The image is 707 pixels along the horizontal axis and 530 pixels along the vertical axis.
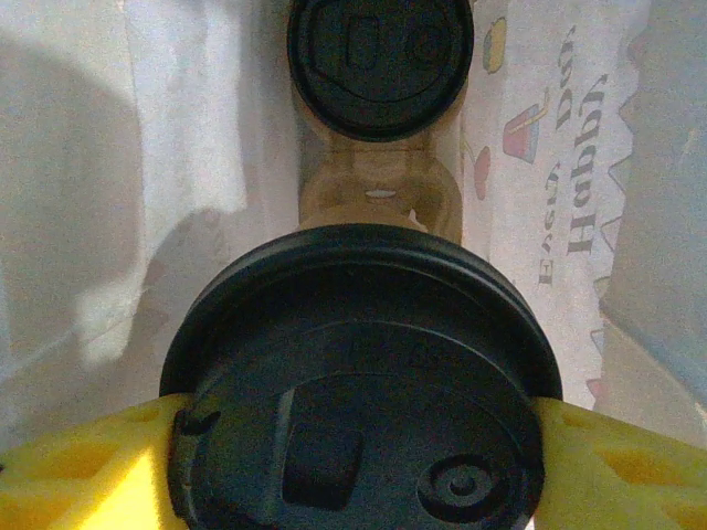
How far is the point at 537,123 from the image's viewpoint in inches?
6.39

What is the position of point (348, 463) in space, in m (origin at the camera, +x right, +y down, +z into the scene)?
(-0.001, 0.035, 0.075)

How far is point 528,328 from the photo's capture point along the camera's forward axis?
83 mm

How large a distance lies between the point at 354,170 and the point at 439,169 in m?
0.054

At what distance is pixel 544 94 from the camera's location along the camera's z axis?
0.510 ft

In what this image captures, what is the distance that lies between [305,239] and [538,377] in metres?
0.054

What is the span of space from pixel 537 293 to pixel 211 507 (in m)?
0.133

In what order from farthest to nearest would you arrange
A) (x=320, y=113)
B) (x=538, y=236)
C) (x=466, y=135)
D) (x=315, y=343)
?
(x=466, y=135), (x=320, y=113), (x=538, y=236), (x=315, y=343)

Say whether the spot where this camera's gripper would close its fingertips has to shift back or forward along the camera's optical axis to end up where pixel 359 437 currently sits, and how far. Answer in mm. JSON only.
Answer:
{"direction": "back", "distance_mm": 20}

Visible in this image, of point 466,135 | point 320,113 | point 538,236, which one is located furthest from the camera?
point 466,135

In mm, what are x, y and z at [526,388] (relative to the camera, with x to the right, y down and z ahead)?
(35, 25, 87)

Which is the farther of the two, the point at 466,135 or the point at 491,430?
the point at 466,135

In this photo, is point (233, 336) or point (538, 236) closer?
point (233, 336)

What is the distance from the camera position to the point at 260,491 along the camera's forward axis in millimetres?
76

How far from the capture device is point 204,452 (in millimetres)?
72

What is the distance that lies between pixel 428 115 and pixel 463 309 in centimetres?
15.4

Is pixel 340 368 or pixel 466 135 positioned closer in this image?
pixel 340 368

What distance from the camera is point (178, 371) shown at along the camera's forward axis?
0.086m

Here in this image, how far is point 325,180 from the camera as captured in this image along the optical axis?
0.910ft

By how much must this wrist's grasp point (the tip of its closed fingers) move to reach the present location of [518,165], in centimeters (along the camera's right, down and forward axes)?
(6.9, -7.6, 8.9)

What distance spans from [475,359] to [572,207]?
8.8 centimetres

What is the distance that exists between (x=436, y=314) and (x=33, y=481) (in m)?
0.066

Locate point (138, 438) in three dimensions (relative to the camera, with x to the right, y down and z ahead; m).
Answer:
(-0.036, 0.029, 0.072)

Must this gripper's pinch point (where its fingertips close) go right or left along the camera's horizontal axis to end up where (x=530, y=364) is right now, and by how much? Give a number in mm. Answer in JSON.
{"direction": "right", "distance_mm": 34}

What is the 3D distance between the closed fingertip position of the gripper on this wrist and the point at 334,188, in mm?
210

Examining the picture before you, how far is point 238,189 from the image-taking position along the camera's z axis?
17.7cm

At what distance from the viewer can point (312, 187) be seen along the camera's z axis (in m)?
0.276
